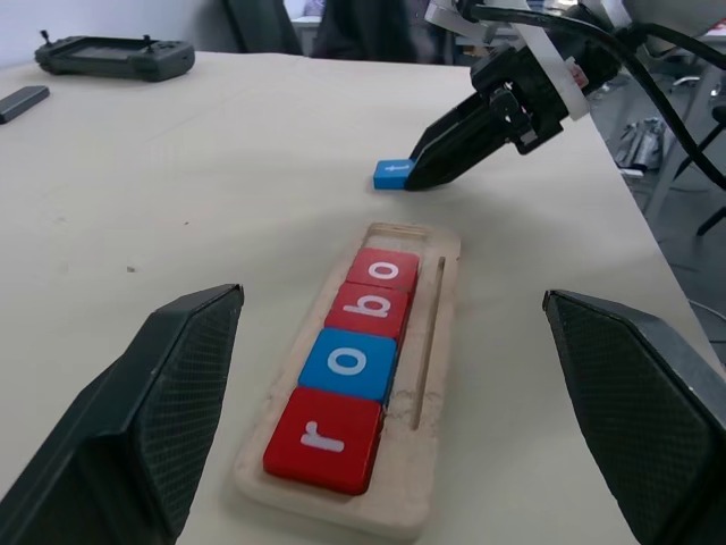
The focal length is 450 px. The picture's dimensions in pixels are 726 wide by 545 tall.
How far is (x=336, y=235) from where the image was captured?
10.74 inches

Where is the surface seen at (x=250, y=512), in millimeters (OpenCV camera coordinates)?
(-36, 76, 143)

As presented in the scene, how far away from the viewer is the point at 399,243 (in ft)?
0.806

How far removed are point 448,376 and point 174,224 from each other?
19.5 centimetres

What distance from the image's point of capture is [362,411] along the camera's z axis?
14.9cm

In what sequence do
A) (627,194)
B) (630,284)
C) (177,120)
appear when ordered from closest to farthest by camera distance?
1. (630,284)
2. (627,194)
3. (177,120)

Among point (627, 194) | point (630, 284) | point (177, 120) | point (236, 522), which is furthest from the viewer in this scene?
point (177, 120)

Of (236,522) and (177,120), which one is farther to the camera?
(177,120)

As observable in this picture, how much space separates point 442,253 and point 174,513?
0.637 ft

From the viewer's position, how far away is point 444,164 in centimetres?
29.2

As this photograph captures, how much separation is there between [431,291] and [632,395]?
14.6 centimetres

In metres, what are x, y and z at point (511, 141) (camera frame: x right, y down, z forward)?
(0.093, -0.085, 0.273)

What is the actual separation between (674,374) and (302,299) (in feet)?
0.596

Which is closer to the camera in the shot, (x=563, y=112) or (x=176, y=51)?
(x=563, y=112)

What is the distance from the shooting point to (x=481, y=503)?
0.480 feet

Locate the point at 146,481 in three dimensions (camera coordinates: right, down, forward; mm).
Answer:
(-30, 28, 61)

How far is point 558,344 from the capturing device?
10.1 cm

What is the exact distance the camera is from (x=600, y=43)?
0.212m

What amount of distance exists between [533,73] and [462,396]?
184 millimetres

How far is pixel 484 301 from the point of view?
9.11 inches

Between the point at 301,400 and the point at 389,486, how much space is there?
0.040 metres

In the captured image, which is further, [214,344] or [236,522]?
[236,522]

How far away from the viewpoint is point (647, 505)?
68mm
